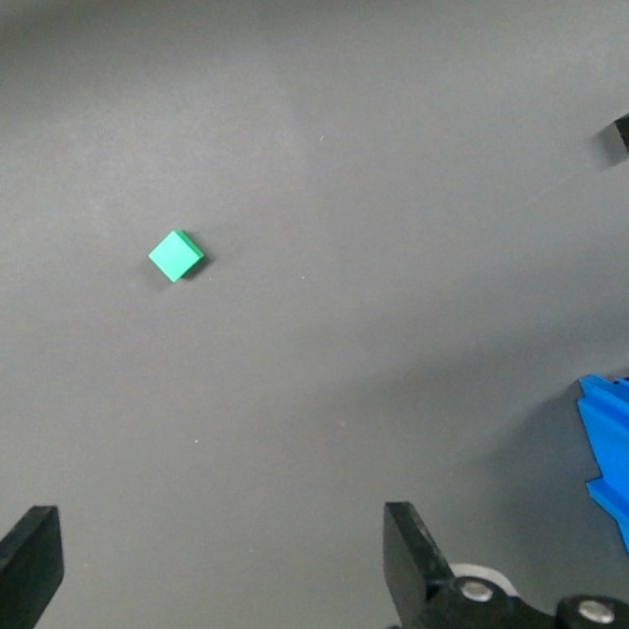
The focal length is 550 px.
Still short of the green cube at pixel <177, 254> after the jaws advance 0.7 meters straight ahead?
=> No.
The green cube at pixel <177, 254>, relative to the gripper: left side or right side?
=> left
